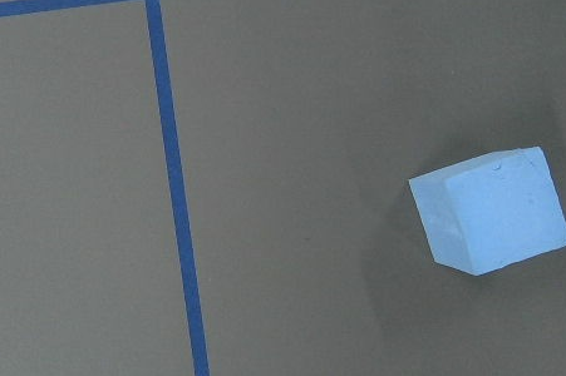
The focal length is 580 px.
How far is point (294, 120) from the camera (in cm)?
39.8
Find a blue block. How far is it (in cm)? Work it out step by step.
Position in the image: (490, 208)
Opposite edges: (425, 233), (555, 190)
Span in pixels = √((555 - 425)² + (233 - 190)²) = 137 px
Physical span ≈ 8.1 cm
Distance from the camera = focal length × physical span / span in pixels = 580 × 8.1 / 137 = 34.3 cm
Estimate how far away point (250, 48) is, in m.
0.398
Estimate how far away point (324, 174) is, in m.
0.398
